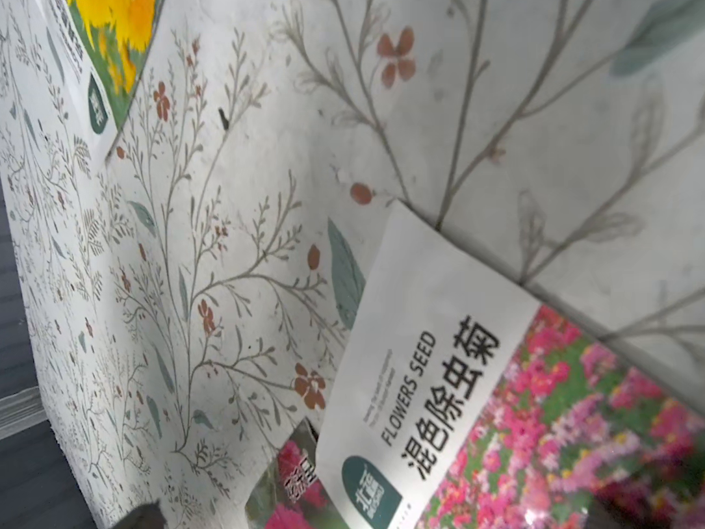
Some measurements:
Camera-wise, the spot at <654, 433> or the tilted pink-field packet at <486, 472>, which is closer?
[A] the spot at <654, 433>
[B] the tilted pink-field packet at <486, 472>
A
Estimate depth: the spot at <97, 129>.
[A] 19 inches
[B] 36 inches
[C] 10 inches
C
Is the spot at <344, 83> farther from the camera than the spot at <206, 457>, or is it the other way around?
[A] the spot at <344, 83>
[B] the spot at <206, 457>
B
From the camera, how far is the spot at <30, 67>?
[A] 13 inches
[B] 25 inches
A
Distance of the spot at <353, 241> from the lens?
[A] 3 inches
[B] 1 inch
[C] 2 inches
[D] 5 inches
D
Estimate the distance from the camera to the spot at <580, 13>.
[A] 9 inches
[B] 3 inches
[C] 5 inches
B
